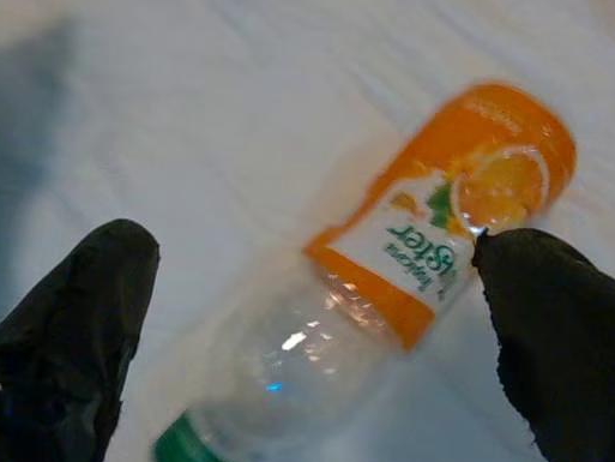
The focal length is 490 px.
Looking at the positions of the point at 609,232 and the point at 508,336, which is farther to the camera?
the point at 609,232

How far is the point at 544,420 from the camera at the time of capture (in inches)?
3.11

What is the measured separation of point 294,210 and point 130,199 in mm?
78

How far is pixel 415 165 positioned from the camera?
175 millimetres

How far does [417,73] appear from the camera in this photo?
24.5 centimetres

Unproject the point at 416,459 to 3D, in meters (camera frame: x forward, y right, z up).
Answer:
(0.185, 0.039, -0.082)

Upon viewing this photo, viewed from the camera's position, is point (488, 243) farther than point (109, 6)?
No

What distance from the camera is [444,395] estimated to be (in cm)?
19.0

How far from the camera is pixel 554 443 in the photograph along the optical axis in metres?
0.077

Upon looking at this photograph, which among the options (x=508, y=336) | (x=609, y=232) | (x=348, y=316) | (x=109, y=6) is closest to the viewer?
(x=508, y=336)

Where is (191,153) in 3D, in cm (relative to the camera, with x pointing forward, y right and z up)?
(23.6, -5.7, 3.8)

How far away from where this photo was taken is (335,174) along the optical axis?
227mm

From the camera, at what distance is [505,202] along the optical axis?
16.6cm

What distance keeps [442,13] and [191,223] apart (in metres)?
0.171

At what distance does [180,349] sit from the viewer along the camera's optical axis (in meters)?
0.200

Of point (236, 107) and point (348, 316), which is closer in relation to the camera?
point (348, 316)

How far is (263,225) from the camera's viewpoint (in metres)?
0.220

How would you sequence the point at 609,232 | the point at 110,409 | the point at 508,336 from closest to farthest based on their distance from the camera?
the point at 110,409, the point at 508,336, the point at 609,232

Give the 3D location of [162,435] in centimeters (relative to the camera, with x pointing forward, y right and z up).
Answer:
(18.4, -5.4, -7.5)

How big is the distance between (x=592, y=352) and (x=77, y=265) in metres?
0.076

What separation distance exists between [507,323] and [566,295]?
1.5 cm

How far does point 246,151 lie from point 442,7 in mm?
132

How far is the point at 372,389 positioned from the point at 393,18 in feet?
0.613
